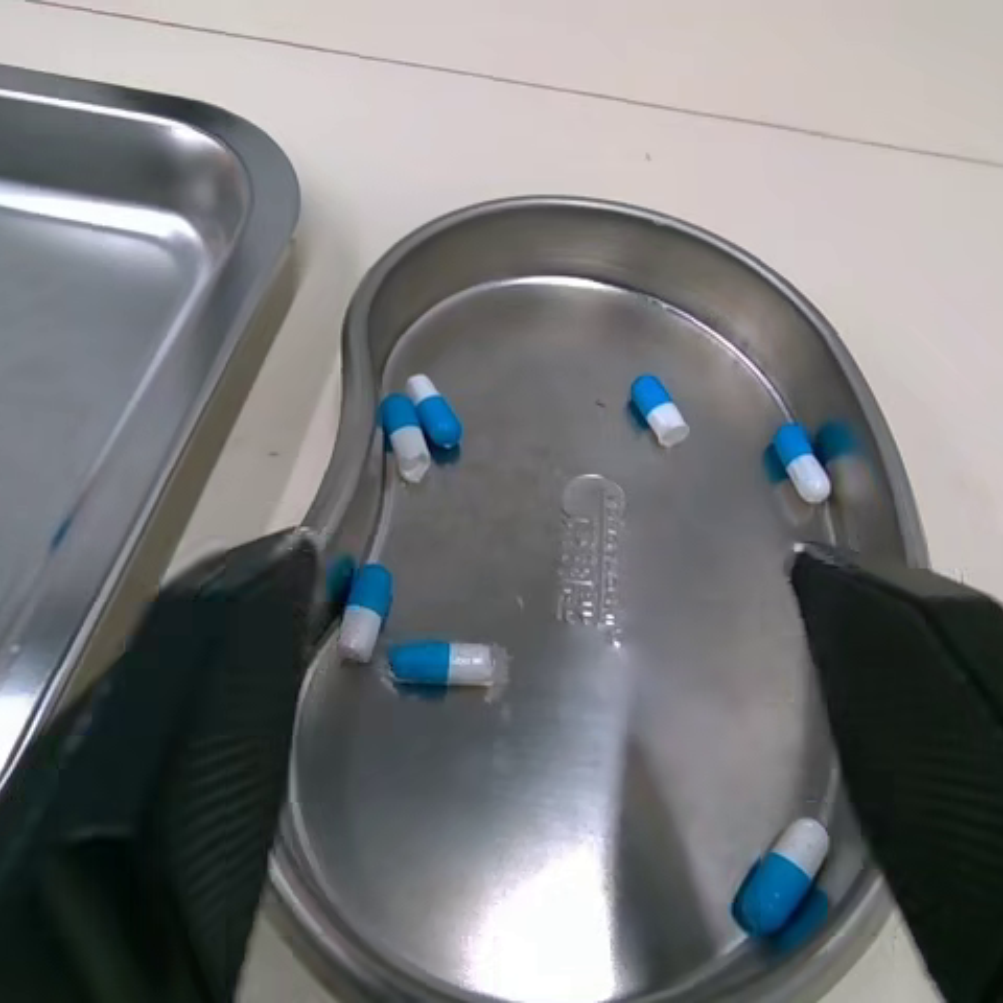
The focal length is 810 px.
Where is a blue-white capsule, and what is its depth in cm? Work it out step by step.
Position in the image: (370, 594)
Opposite edges: (353, 658), (379, 565)
Apparent size = sqrt((379 - 353)^2 + (658 - 565)^2) = 97 px
Real size ≈ 1.8 cm
Distance from the camera = focal length * real size / apparent size = 810 * 1.8 / 97 = 15.0 cm
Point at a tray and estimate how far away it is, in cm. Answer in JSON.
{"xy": [78, 241], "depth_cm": 21.8}
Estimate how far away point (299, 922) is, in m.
0.11
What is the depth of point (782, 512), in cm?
18.5
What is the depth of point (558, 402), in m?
0.20
